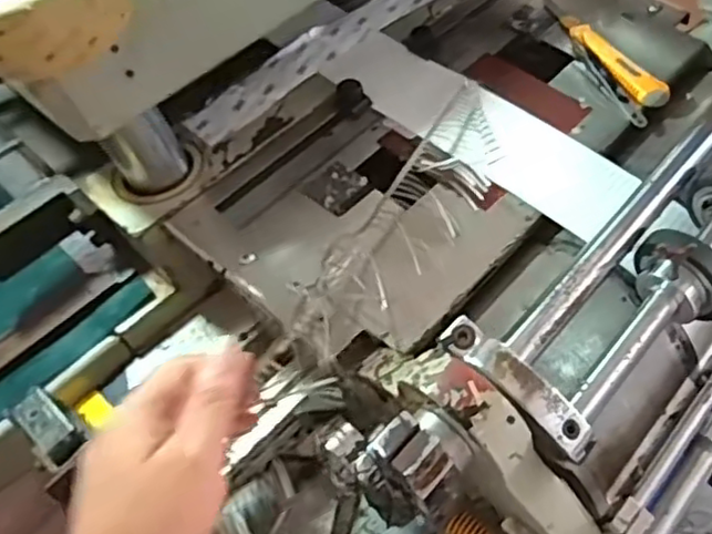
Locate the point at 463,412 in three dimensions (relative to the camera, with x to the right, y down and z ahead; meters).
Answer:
(0.056, 0.071, 0.350)

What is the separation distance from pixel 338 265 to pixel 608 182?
20.3cm

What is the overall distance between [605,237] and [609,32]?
12.30 inches

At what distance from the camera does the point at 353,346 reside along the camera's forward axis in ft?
1.60

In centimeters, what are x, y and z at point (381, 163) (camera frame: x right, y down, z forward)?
(2.4, -7.9, 54.3)

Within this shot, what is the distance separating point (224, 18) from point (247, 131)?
0.11 metres

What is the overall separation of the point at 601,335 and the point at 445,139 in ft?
0.63

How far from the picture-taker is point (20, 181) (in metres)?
0.71

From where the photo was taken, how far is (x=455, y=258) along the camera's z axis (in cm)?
48.3

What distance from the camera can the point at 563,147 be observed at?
1.688 feet

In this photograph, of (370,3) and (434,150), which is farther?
(370,3)

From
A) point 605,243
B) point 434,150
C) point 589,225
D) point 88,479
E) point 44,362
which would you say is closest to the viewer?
point 88,479

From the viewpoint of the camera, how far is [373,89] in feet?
1.92

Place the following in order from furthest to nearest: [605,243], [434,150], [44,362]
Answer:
[44,362] → [434,150] → [605,243]

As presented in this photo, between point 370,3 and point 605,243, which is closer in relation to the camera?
point 605,243

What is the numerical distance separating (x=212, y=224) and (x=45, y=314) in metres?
0.15

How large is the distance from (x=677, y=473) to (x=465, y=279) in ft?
0.71

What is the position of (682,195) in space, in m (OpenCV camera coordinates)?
(0.235, -0.051, 0.467)

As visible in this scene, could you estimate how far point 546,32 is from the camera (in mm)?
587

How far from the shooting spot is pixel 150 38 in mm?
473

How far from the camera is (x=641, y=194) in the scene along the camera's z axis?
429mm

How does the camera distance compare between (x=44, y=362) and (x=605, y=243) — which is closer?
(x=605, y=243)

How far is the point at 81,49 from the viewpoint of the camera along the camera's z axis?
43.1 centimetres
